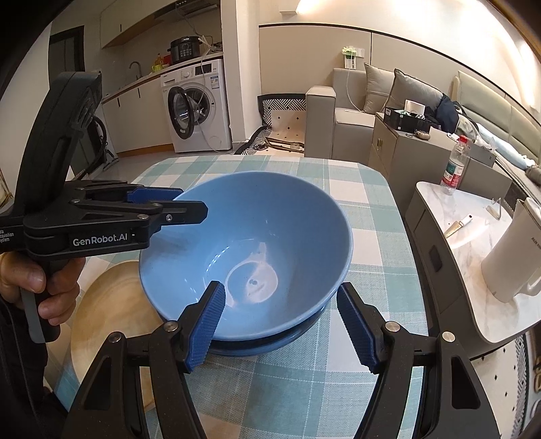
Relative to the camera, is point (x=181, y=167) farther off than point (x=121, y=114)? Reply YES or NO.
NO
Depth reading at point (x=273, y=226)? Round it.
22 cm
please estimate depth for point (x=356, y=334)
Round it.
8 cm
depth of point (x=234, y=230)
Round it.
22 cm
